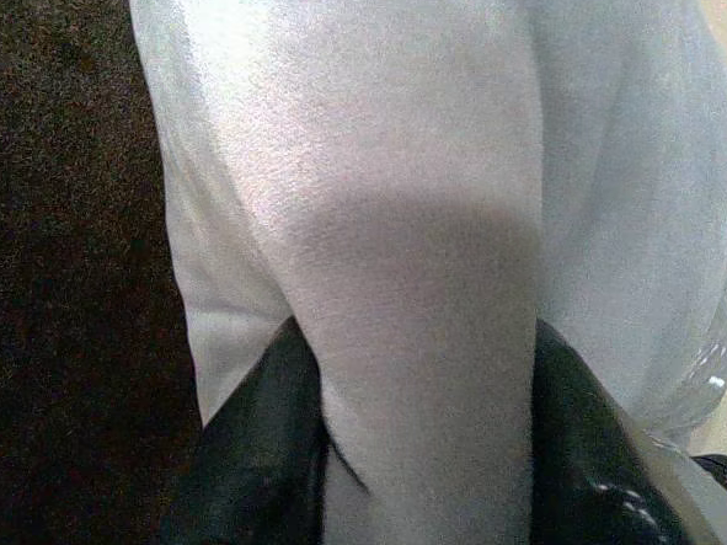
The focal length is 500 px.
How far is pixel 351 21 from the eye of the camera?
0.065 meters

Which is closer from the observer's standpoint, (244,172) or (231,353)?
(244,172)

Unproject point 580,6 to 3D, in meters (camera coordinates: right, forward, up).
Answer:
(0.037, 0.085, 0.045)

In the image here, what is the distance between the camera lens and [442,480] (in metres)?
0.062

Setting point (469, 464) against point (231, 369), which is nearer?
point (469, 464)

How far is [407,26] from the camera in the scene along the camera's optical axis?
64 mm

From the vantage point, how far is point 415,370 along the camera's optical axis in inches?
2.41

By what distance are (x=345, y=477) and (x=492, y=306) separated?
3.0 centimetres

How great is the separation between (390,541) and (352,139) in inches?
2.02

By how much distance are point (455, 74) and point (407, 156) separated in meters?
0.013

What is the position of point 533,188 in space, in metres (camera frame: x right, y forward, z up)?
(0.023, 0.067, 0.011)

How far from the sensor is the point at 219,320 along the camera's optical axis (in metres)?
0.116

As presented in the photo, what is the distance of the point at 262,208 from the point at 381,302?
2.0 cm

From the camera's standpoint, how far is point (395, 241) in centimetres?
6.1

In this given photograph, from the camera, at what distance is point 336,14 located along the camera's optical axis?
0.066 m

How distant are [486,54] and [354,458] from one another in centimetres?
5.6

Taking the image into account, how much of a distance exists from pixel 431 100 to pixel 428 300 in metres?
0.025

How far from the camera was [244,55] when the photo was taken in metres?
0.068

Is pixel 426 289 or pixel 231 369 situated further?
pixel 231 369

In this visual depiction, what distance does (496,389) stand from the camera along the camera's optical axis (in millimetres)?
62

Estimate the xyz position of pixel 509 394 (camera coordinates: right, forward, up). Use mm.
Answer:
(18, 63, -15)
